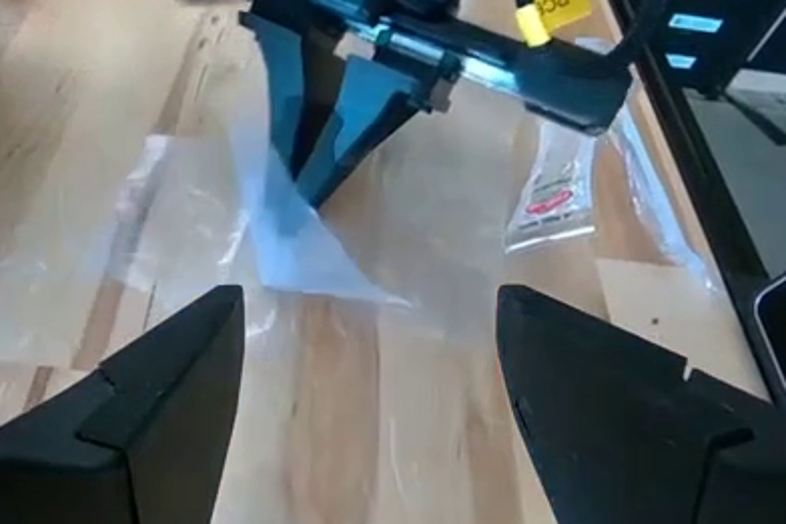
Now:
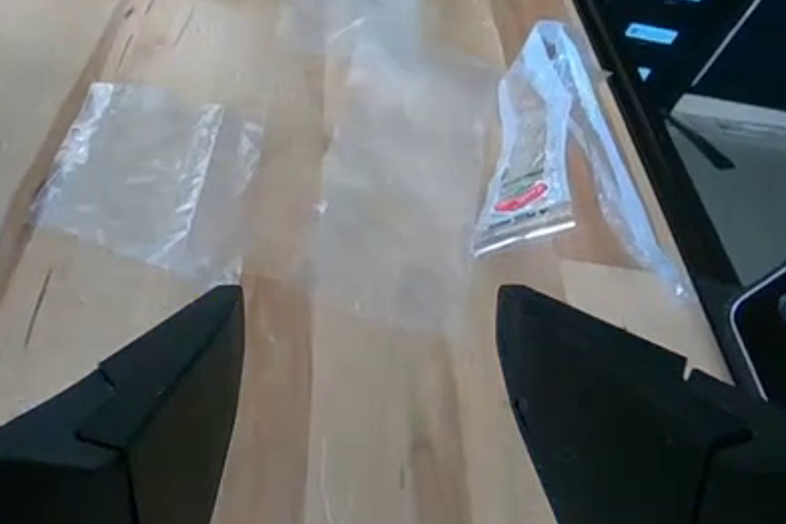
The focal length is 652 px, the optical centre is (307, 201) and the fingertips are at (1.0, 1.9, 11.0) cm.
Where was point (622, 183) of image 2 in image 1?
[654, 188]
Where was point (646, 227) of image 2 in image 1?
[676, 227]
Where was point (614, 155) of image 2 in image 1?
[646, 162]
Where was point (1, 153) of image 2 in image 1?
[103, 177]
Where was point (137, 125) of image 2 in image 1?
[213, 147]
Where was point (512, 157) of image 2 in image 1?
[545, 164]
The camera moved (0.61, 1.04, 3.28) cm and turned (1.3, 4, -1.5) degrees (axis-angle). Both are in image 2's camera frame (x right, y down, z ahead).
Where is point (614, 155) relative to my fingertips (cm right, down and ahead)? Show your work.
Same point in image 1: (646, 162)
Lens distortion: small
Corrected for the turn = (646, 162) rotated by (-1.3, -4, 1.5) degrees = (591, 186)
Shift in y = 186 - 155 = 31 px
Pixels from centre = 186 - 201 = -15 px
Depth = (focal length × move down - pixels from centre × move ahead) / shift = (652 × 1.04 - (-15) × 3.28) / 31 = (678.08 - (-49.2)) / 31 = 727.28 / 31 = 23.5 cm
Right of the camera = (x - centre x) × depth / focal length = (614 - 307) × 23.5 / 652 = 11.1 cm
Down from the camera = (y - centre y) × depth / focal length = (155 - 201) × 23.5 / 652 = -1.7 cm
Offset = (right, down, depth) - fingertips = (11.1, -1.7, 23.5) - (1.0, 1.9, 11.0) = (10.1, -3.6, 12.5) cm
If I closed now, would that point be between the fingertips? no
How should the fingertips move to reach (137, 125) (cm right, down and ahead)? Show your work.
Same point in image 1: (213, 147)
Lens distortion: small
Corrected for the turn = (213, 147) rotated by (-1.3, -4, 1.5) degrees = (167, 158)
Shift in y = 158 - 125 = 33 px
Pixels from centre = 158 - 201 = -43 px
Depth = (focal length × move down - pixels from centre × move ahead) / shift = (652 × 1.04 - (-43) × 3.28) / 33 = (678.08 - (-141.04)) / 33 = 819.12 / 33 = 24.8 cm
Right of the camera = (x - centre x) × depth / focal length = (137 - 307) × 24.8 / 652 = -6.5 cm
Down from the camera = (y - centre y) × depth / focal length = (125 - 201) × 24.8 / 652 = -2.9 cm
Offset = (right, down, depth) - fingertips = (-6.5, -2.9, 24.8) - (1.0, 1.9, 11.0) = (-7.5, -4.8, 13.8) cm
If I closed now, would that point be between the fingertips? no
